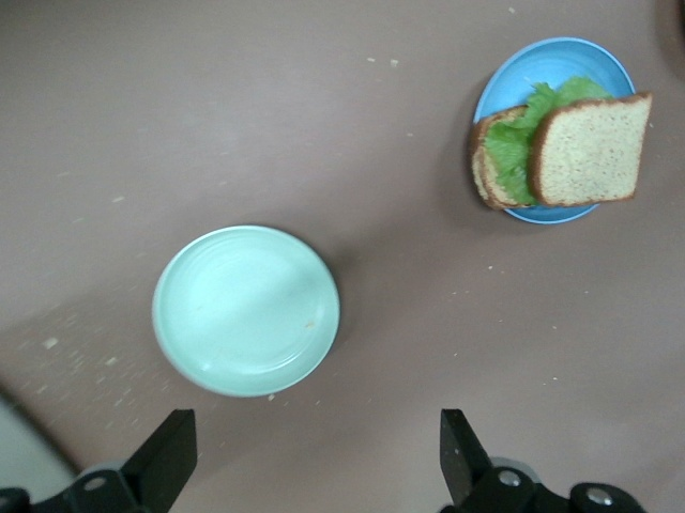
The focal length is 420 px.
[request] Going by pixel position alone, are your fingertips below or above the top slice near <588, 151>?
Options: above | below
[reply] below
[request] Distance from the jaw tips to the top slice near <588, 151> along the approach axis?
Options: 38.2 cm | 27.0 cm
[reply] 27.0 cm
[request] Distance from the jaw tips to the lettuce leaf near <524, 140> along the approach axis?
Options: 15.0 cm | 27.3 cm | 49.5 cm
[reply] 27.3 cm
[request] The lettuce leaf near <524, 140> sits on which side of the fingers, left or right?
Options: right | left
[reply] right
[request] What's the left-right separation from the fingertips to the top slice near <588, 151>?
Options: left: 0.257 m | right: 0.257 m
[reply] right: 0.257 m
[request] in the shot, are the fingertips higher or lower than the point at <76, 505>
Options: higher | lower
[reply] higher
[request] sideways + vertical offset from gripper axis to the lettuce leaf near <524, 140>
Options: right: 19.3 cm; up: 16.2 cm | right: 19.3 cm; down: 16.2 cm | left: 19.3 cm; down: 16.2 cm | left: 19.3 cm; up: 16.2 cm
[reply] right: 19.3 cm; up: 16.2 cm
